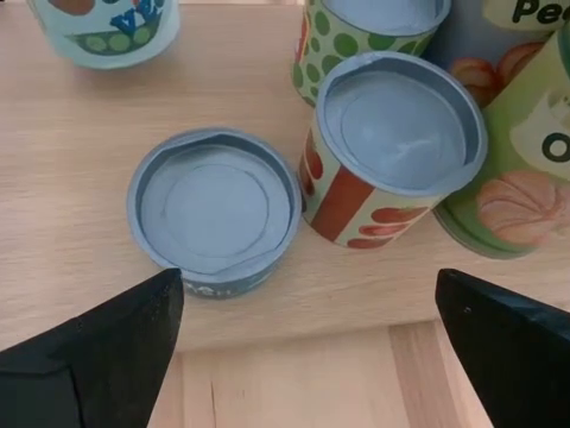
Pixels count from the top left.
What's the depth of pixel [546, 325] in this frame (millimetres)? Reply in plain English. 71 mm or so.
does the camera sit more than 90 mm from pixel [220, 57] Yes
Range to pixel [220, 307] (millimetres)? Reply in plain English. 164 mm.
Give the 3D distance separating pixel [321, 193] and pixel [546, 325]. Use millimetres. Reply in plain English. Close to 94 mm.
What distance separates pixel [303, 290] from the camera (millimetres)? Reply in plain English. It's roughly 172 mm from the lens.
